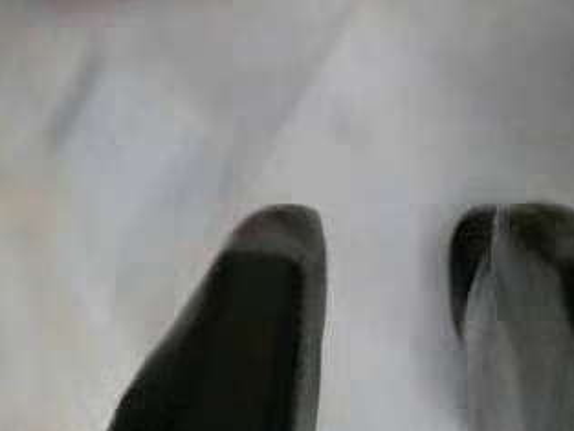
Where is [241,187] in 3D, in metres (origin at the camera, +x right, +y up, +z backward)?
(-0.041, 0.026, -0.684)

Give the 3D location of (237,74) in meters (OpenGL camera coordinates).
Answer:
(-0.046, 0.133, -0.707)

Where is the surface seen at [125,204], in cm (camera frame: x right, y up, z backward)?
(-15.0, 1.1, -72.1)

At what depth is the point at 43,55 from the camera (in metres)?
0.795

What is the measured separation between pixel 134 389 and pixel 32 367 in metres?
0.692

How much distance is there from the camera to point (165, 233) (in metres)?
0.702

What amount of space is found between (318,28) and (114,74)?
21.1cm

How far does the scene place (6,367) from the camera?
726 mm

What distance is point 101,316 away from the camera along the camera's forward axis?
70.8 centimetres

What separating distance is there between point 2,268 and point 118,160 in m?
0.153

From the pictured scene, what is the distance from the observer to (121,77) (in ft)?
2.458

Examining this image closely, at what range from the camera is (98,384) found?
69.8 cm

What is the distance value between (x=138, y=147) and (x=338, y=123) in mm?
195

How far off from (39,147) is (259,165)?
23.9 cm

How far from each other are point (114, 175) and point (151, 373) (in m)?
0.677

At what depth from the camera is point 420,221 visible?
645 millimetres

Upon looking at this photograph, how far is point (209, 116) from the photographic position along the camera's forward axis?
708 millimetres

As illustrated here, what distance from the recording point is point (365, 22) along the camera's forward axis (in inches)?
26.92
